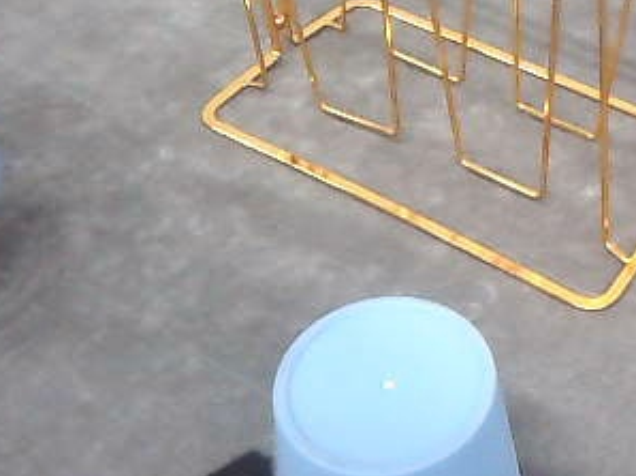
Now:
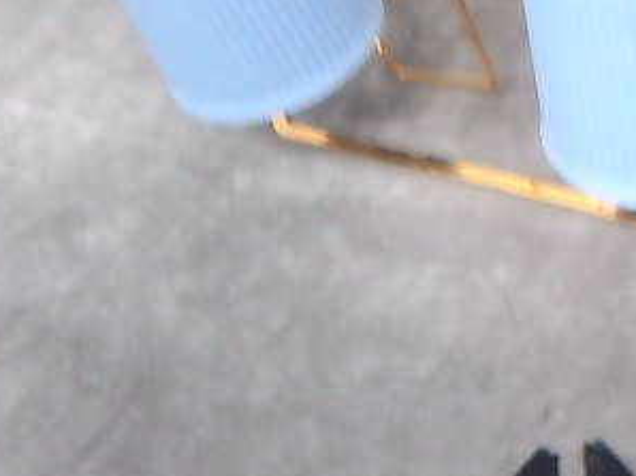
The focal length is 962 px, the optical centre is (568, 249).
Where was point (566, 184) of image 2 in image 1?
[437, 218]
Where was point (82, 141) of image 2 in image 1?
[23, 86]
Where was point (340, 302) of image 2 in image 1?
[235, 263]
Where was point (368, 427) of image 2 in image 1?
[241, 359]
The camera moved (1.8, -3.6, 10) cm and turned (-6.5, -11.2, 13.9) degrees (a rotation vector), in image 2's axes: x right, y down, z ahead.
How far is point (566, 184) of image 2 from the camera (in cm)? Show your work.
In image 1: (437, 218)
Lens distortion: small
Without the rotation = (437, 218) rotated by (6.5, 11.2, -13.9) degrees = (607, 119)
Shift in y = 119 - 184 = -65 px
Pixels from centre = 119 - 249 = -130 px
Depth = (focal length · move down - pixels from centre · move ahead) / shift = (962 · (-3.6) - (-130) · 10) / (-65) = (-3463.2 - (-1300)) / (-65) = -2163.2 / (-65) = 33.3 cm
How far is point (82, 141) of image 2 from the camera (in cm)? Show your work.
In image 1: (23, 86)
Lens distortion: small
Without the rotation = (23, 86) rotated by (6.5, 11.2, -13.9) degrees = (208, 97)
Shift in x = 208 - 82 = 126 px
Pixels from centre = 208 - 568 = -360 px
Depth = (focal length · move right - pixels from centre · move ahead) / shift = (962 · 1.8 - (-360) · 10) / 126 = (1731.6 - (-3600)) / 126 = 5331.6 / 126 = 42.3 cm
